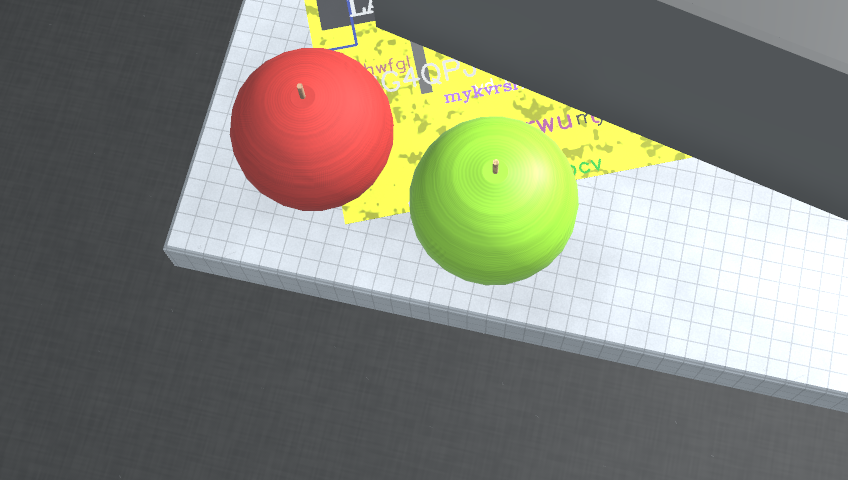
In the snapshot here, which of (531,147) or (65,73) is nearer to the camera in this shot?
(531,147)

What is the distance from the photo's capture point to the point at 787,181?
554mm

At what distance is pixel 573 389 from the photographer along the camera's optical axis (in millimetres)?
1367

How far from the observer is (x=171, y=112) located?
1.499 metres

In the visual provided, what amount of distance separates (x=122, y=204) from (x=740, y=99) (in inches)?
42.50

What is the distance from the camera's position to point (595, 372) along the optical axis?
1372 millimetres

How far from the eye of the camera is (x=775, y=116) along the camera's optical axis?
0.507 meters

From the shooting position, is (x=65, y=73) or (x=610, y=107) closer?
(x=610, y=107)

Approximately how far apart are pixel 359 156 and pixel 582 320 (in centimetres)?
12.9

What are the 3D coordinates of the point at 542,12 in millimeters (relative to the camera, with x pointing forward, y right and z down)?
(517, 52, -99)

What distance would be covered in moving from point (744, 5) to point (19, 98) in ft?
3.740

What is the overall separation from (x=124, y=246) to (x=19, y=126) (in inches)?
8.62

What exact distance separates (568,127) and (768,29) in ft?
0.372

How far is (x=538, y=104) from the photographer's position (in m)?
0.587

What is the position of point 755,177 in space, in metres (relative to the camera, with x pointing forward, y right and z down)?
(0.565, 0.158, -0.030)

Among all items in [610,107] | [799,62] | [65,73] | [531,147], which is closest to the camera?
[799,62]

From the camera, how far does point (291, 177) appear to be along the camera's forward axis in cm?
52.0

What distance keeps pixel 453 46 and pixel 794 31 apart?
17.1 cm

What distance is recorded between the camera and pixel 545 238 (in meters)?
0.507

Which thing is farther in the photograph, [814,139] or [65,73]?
[65,73]

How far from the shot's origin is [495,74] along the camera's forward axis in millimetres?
591

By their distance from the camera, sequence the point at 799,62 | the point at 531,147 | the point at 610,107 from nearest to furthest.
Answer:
the point at 799,62 < the point at 531,147 < the point at 610,107

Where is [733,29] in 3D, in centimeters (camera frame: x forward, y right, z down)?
(46.3, 12.1, -8.2)
